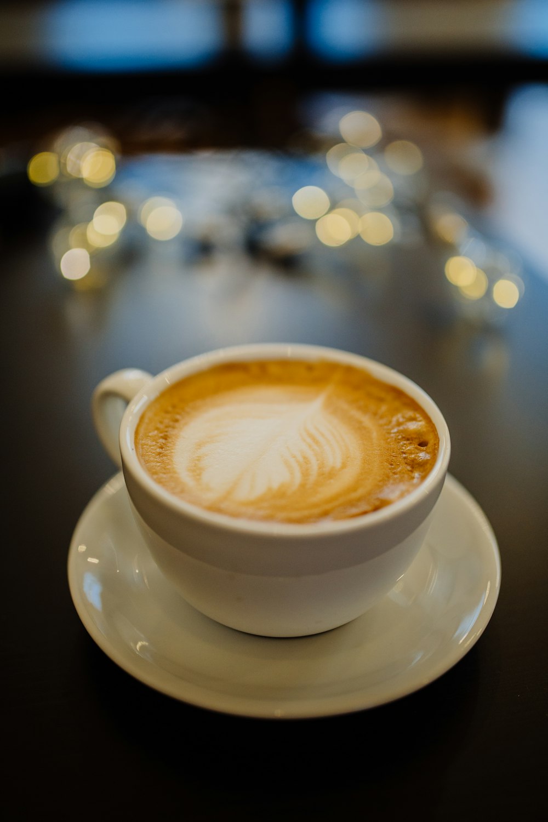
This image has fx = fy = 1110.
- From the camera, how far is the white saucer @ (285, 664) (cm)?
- 35.2 cm
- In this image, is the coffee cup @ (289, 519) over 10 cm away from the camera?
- yes
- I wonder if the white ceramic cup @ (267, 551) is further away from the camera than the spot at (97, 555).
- no
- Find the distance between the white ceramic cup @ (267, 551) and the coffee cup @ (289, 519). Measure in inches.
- 0.6 in
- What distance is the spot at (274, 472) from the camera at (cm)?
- 36.6 cm
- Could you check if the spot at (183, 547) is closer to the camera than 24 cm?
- no
